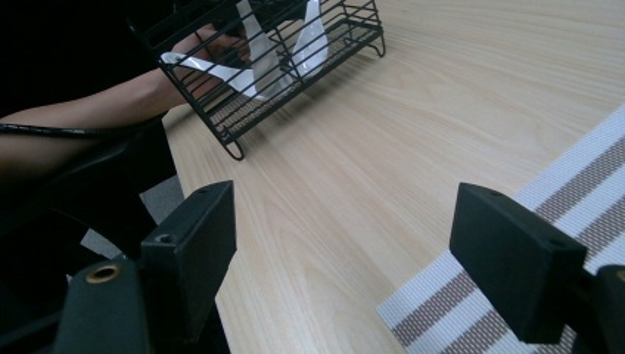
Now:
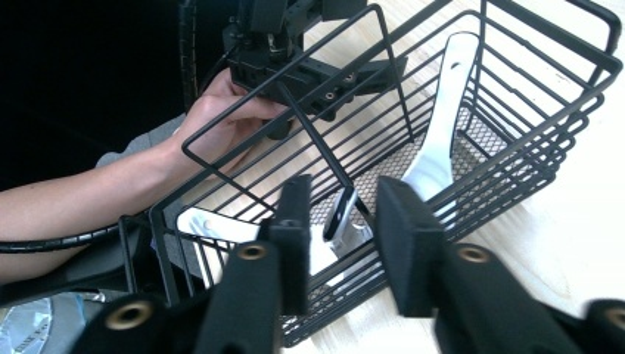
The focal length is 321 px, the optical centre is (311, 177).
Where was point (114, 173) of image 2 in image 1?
[120, 87]
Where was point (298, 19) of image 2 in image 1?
out of view
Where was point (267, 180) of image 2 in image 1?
hidden
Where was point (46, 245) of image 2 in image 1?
[61, 131]
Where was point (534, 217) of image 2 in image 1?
[389, 65]
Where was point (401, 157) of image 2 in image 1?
hidden
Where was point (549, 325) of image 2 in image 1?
on the gripper
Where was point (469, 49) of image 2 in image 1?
out of view
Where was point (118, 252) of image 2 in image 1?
[113, 150]
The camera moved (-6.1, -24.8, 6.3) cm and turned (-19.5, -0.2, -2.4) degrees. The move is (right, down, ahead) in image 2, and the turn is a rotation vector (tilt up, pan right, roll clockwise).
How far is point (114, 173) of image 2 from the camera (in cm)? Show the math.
In image 1: (120, 87)
Lens distortion: small
Corrected for the turn = (120, 87) rotated by (19.5, 0.2, 2.4) degrees = (94, -59)
Disparity in y = -59 - 173 = -232 px
Pixels from centre = -59 - 177 = -236 px
Depth = (focal length * move down - pixels from centre * move ahead) / disparity = (321 * (-24.8) - (-236) * 6.3) / (-232) = (-7960.8 - (-1486.8)) / (-232) = -6474 / (-232) = 27.9 cm
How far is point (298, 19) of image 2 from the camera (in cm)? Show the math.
In image 1: out of view, so can't triangulate
Estimated depth ≈ 25.0 cm
